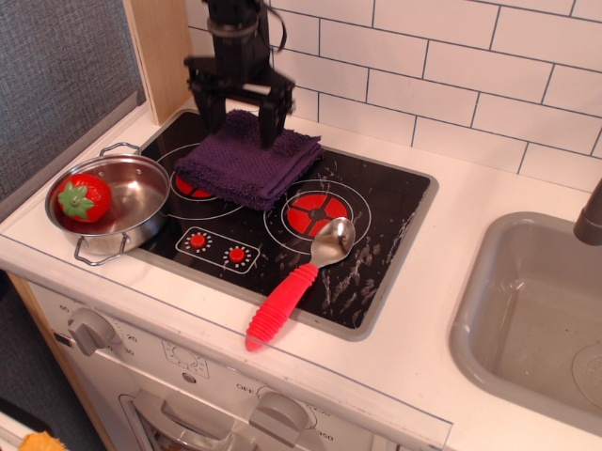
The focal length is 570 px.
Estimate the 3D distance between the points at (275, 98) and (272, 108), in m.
0.010
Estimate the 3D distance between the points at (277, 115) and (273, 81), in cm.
3.0
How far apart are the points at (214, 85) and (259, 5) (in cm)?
8.9
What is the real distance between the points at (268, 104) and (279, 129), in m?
0.047
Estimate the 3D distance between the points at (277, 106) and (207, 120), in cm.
7.5
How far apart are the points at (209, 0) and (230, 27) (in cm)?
2.5
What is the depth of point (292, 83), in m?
0.471
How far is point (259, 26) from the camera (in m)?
0.465
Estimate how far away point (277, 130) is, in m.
0.523
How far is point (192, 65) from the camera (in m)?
0.492
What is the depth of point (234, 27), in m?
0.443
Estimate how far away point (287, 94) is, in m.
0.476
